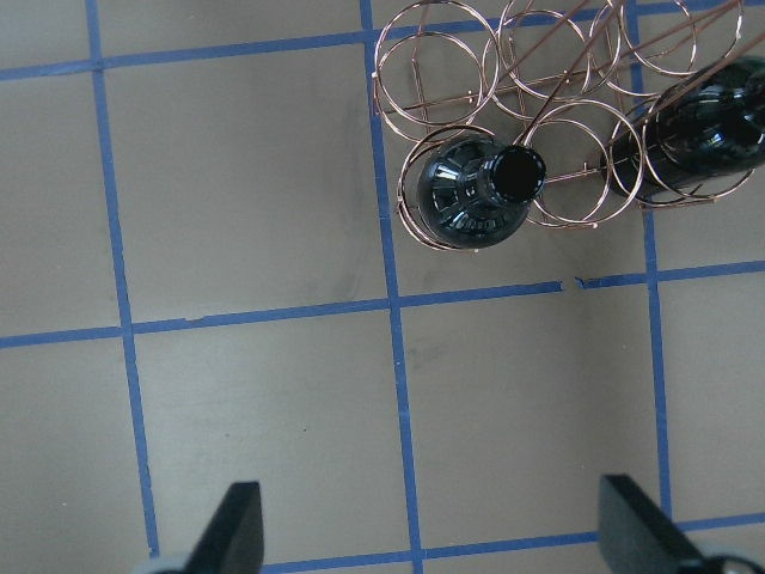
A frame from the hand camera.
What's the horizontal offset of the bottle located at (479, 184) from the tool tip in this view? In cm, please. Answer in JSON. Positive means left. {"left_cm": -3.4}
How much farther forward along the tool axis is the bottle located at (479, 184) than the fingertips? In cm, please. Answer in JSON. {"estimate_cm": 12.2}
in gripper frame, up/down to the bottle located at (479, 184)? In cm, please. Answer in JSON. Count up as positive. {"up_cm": 9.9}
